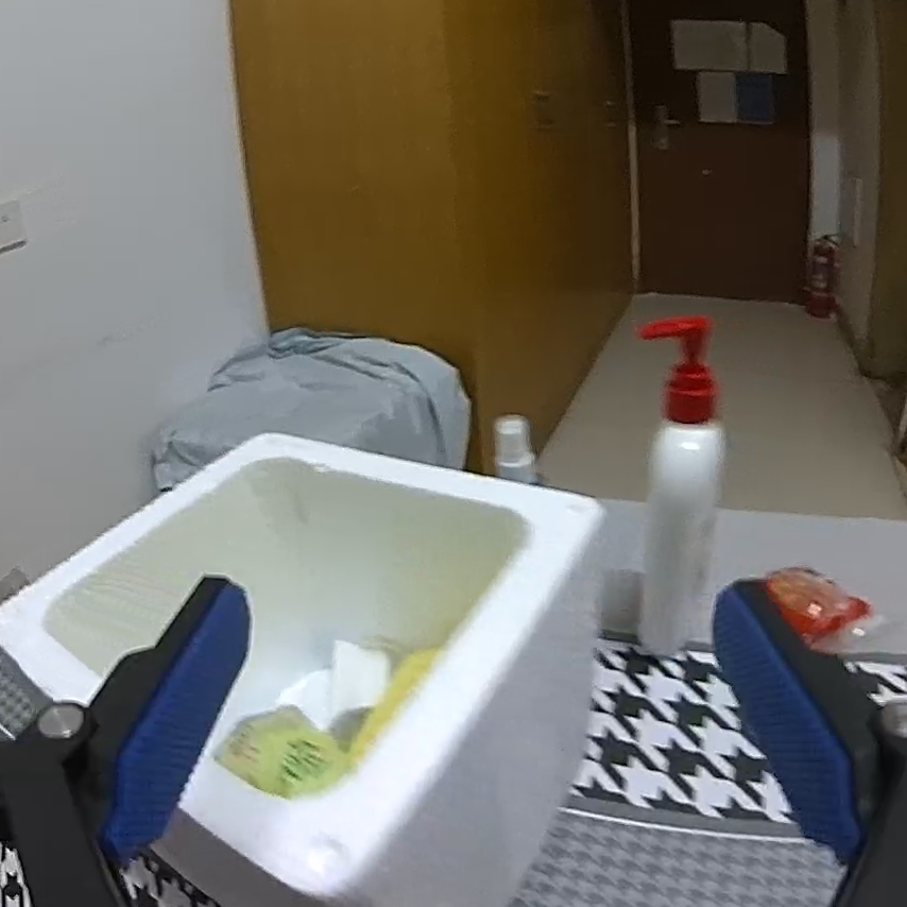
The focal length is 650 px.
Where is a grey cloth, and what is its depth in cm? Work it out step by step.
Location: (327, 387)
Opposite edges: (177, 413), (464, 391)
Apparent size = √((464 − 177)² + (413 − 391)²) = 288 px
Actual size ≈ 66.0 cm
Distance from the camera = focal length × actual size / apparent size = 650 × 66.0 / 288 = 149.0 cm
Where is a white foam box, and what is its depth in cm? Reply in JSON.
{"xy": [386, 880], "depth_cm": 12.1}
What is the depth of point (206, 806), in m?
0.125
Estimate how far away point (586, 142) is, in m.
2.450
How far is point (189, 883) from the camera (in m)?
0.230
